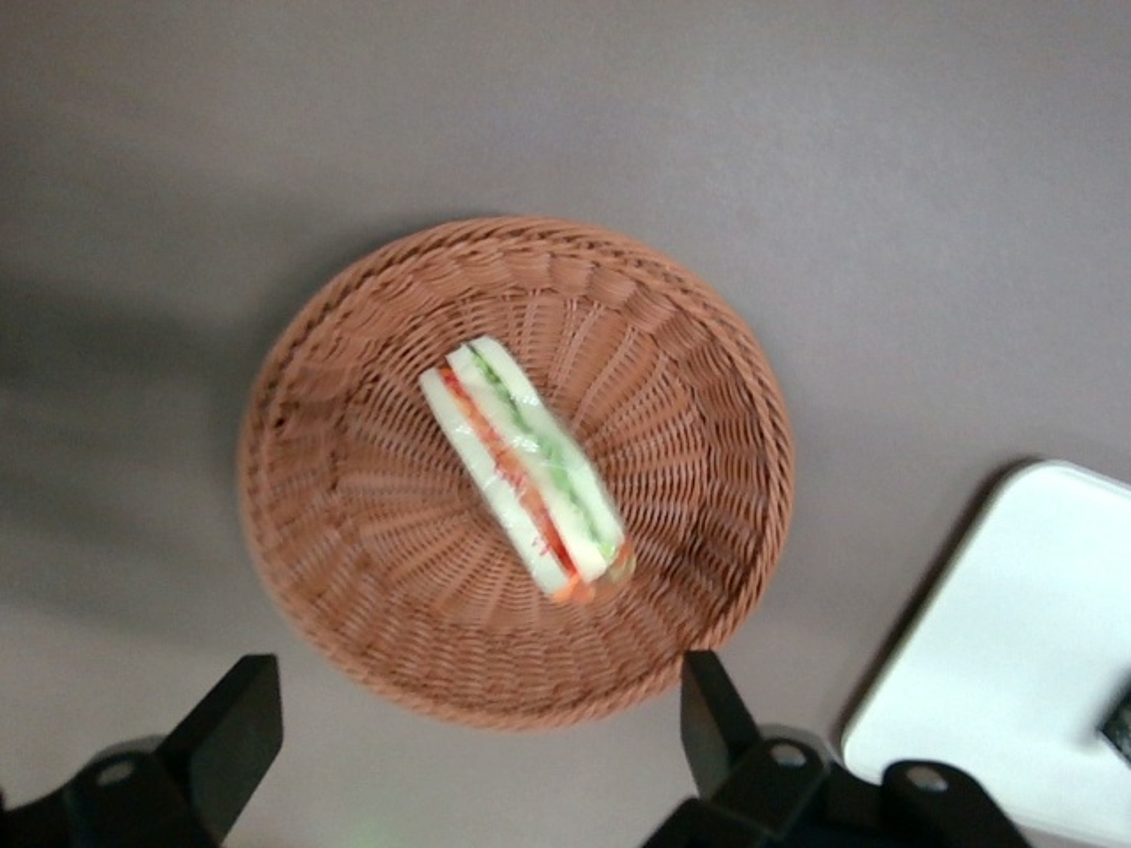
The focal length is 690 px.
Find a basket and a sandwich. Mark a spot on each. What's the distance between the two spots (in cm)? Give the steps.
Basket: at (356, 532), depth: about 41.1 cm
Sandwich: at (525, 467), depth: about 31.7 cm
Offset across the image: about 11.7 cm
Depth offset = 41.1 - 31.7 = 9.4 cm
Distance = sqrt(offset across the image^2 + depth offset^2) = sqrt(11.7^2 + 9.4^2) = 15.0 cm
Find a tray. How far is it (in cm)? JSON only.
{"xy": [1008, 672], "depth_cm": 48.5}
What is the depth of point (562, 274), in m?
0.35
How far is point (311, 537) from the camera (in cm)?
38.7
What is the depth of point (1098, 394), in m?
0.42
